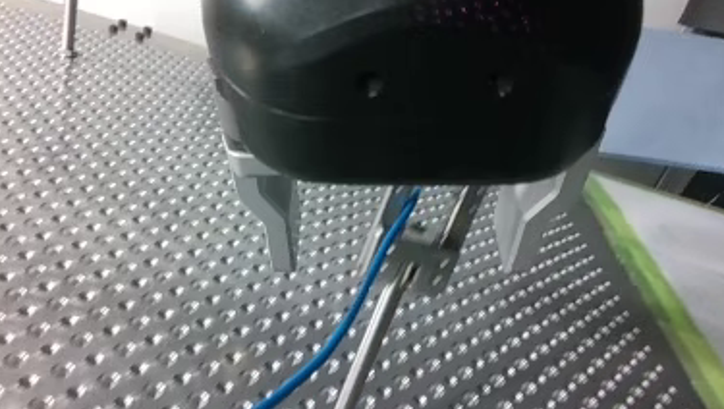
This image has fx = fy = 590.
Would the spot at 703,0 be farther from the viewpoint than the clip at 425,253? yep
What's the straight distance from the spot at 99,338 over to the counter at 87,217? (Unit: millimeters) 108 mm
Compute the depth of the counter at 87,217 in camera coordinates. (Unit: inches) 14.2 in
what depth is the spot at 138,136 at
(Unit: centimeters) 47.4 cm
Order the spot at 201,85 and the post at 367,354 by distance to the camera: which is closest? the post at 367,354
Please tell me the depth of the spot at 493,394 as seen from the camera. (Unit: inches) 12.9 in
